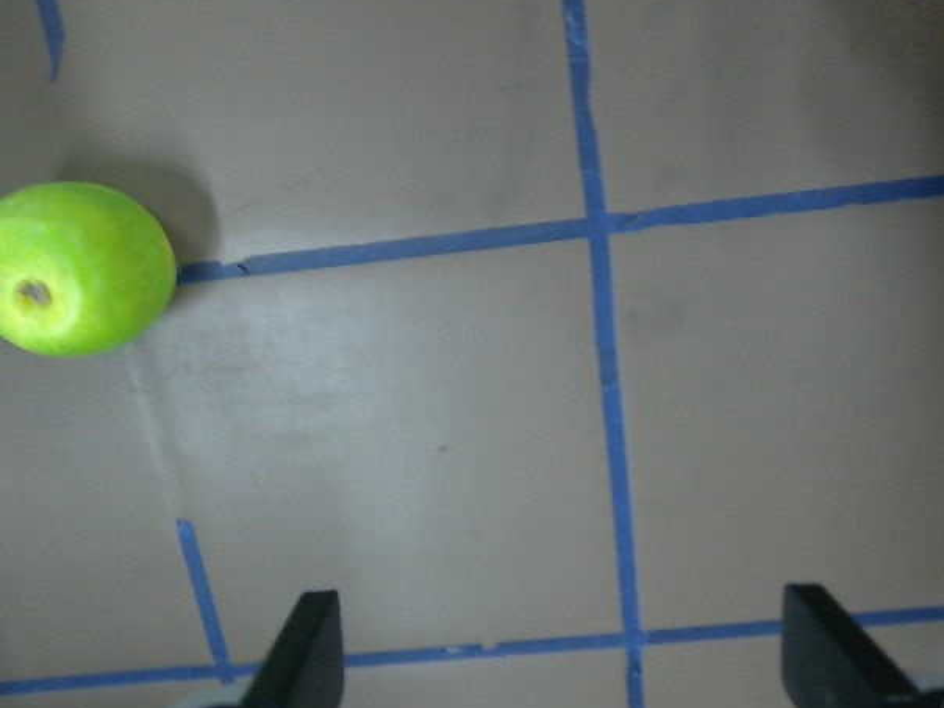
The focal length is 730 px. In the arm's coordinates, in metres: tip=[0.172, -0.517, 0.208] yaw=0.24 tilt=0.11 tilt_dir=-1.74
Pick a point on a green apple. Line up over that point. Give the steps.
Green apple: pixel (88, 268)
Spot straight below the gripper: (545, 365)
Error right in the picture ≈ -0.195 m
Error up in the picture ≈ 0.061 m
Picture right, in the arm's axes = (cos(yaw), sin(yaw)) = (cos(0.24), sin(0.24)) = (0.971, 0.238)
Picture up, in the arm's axes = (-sin(yaw), cos(yaw)) = (-0.238, 0.971)
Move = error right × picture right + error up × picture up = -0.195 × (0.971, 0.238) + 0.061 × (-0.238, 0.971) = (-0.204, 0.013) m
Goal = tip + move = (0.172, -0.517) + (-0.204, 0.013) = (-0.032, -0.504) m
Distance to move = √((-0.204)² + 0.013²) = 0.204 m
Lined up to begin with (within 0.02 m)? 0.204 ≥ 0.02, so no
